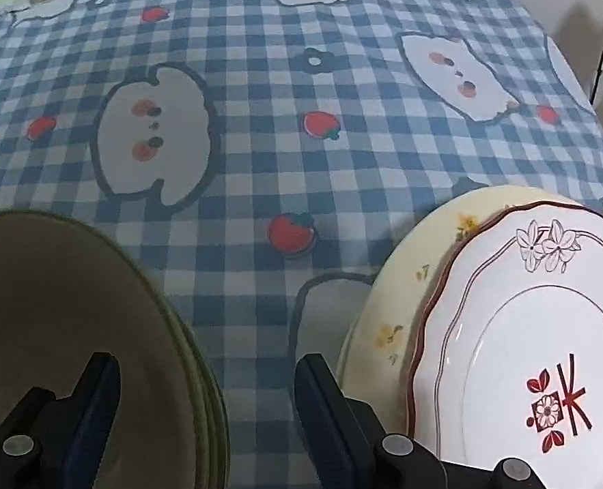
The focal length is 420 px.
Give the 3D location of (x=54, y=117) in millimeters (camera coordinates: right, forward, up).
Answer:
(-162, 240, 89)

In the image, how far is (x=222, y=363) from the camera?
18.1 cm

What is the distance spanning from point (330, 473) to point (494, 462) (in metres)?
0.108

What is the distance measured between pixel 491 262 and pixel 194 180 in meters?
0.156

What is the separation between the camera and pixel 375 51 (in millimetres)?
287

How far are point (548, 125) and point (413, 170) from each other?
0.461ft

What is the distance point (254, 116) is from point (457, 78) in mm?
159

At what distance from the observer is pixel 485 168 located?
0.806ft

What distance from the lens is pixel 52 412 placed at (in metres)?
0.073

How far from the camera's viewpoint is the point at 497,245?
0.165m

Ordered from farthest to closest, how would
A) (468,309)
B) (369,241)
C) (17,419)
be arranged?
(369,241), (468,309), (17,419)

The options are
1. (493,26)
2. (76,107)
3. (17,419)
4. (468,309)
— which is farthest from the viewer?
(493,26)

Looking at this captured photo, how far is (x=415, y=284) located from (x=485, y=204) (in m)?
0.057

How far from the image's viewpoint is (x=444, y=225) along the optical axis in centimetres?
17.5

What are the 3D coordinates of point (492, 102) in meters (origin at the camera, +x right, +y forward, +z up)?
(0.145, 0.275, 0.102)

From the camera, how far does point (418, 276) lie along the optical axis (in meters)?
0.163

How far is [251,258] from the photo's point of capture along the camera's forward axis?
0.206 metres

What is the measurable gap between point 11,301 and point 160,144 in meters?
0.147

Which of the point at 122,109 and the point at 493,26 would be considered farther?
the point at 493,26

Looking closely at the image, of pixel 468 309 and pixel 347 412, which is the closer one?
pixel 347 412

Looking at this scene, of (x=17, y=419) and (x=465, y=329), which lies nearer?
(x=17, y=419)

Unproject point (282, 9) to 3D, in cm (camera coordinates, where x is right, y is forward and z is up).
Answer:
(-0.7, 30.5, 19.0)

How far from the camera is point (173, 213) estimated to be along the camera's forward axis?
0.214 metres
